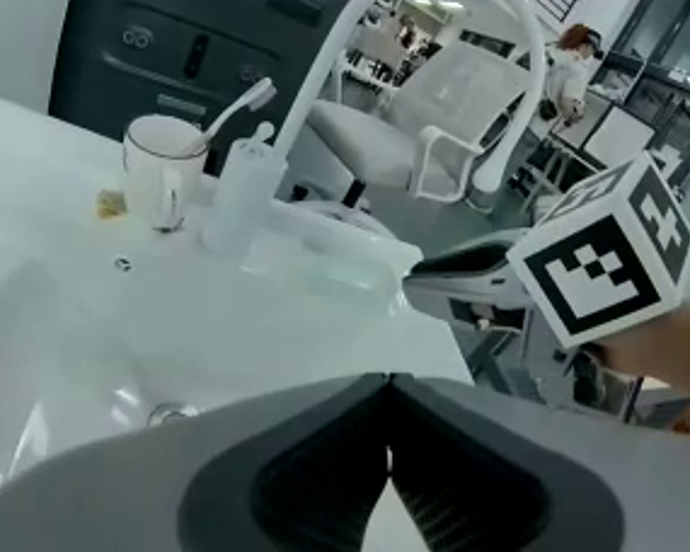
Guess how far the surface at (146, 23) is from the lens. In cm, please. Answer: approx. 51.3 centimetres
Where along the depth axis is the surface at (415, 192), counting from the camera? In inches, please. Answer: approx. 40.6 inches
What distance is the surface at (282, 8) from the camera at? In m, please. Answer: approx. 0.574 metres
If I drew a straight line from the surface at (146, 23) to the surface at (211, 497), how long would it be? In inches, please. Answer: approx. 29.0 inches
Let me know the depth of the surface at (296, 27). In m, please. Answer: approx. 0.615 metres
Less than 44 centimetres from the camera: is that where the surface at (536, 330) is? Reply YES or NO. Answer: YES
